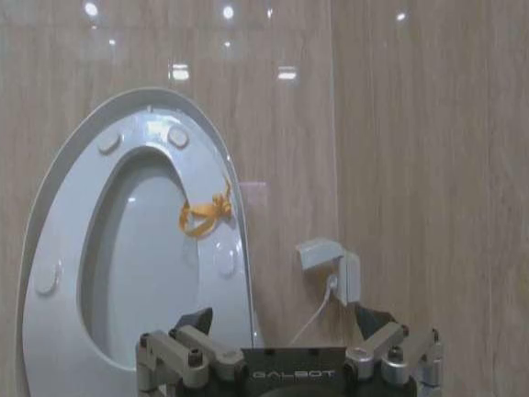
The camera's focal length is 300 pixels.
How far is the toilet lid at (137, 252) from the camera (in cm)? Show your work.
Actual size ≈ 38.9 cm
Edges: (21, 266), (245, 240)
Size in the image = √((245 - 21)² + (266 - 240)²) = 226 px
Distance from the camera = focal length · actual size / size in the image = 300 · 38.9 / 226 = 51.6 cm
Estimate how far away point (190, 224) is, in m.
0.540
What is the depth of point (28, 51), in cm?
80.2
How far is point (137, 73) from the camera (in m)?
0.841
